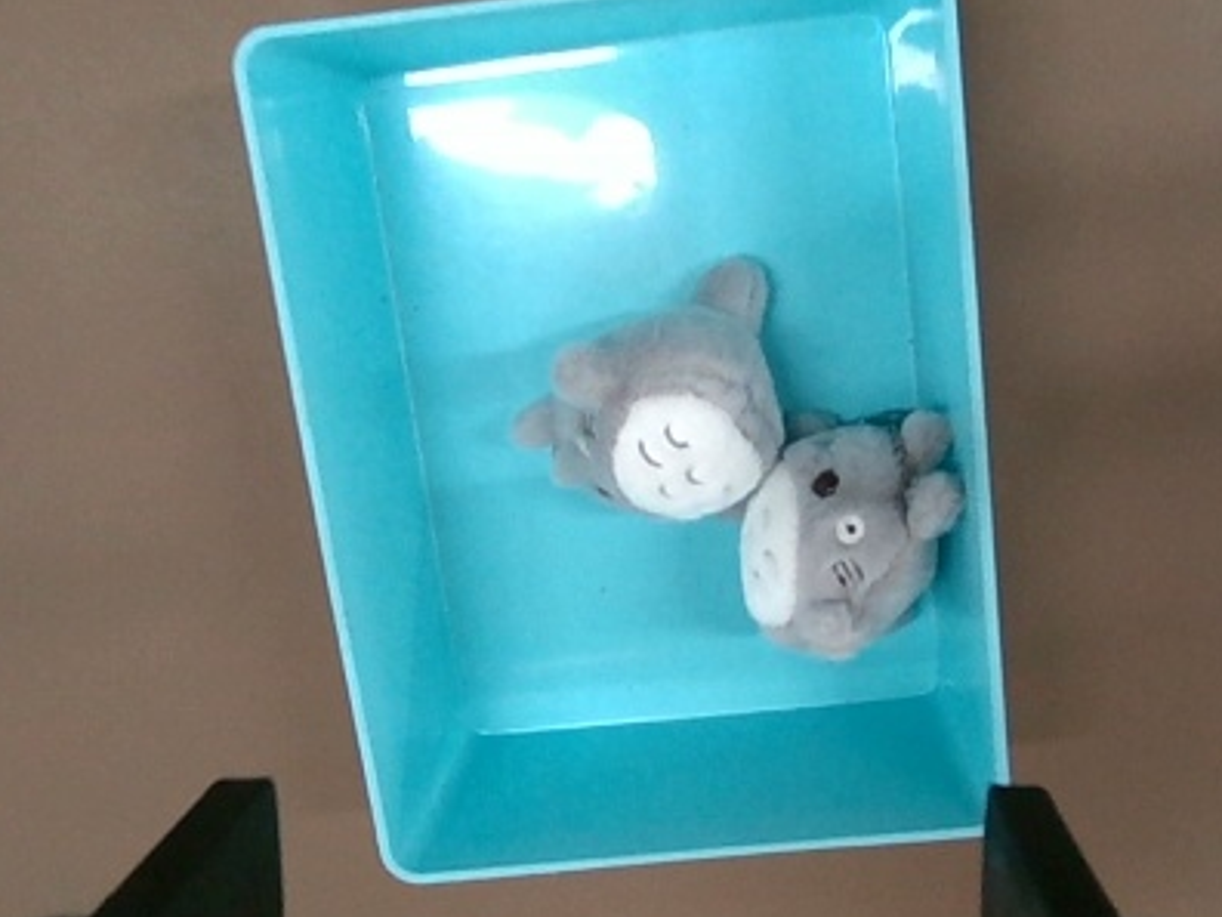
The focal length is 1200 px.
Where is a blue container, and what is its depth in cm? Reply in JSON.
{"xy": [495, 180], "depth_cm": 50.3}
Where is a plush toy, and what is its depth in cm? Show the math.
Location: (658, 418)
Opposite edges: (623, 327), (724, 511)
Size in pixels = √((724 − 623)² + (511 − 327)²) = 210 px
True size ≈ 8.3 cm
Distance = focal length × true size ÷ size in pixels = 1200 × 8.3 ÷ 210 = 47.4 cm
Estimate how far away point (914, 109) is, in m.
0.462
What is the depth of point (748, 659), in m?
0.546
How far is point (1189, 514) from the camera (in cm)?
52.5
